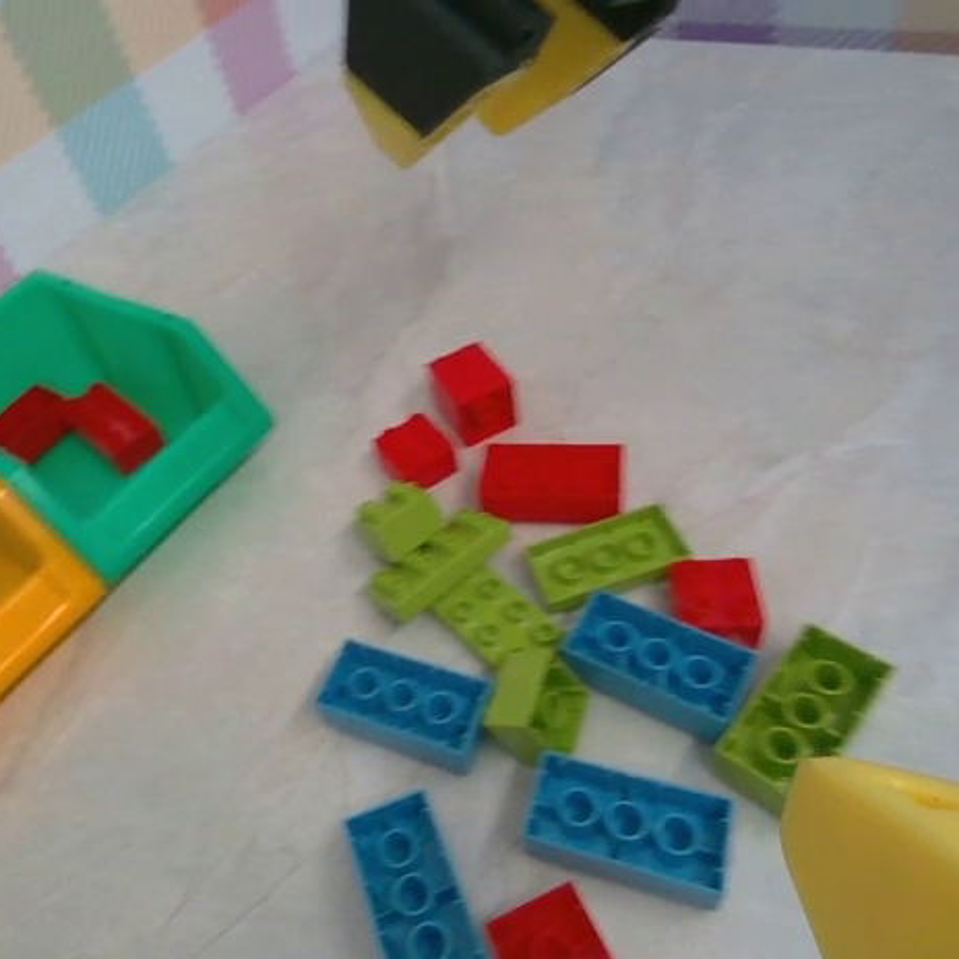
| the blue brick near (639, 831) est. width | 1.3 inches |
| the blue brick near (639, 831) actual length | 2.5 inches |
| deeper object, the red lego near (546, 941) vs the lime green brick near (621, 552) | the lime green brick |
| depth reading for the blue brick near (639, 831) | 10.4 inches |
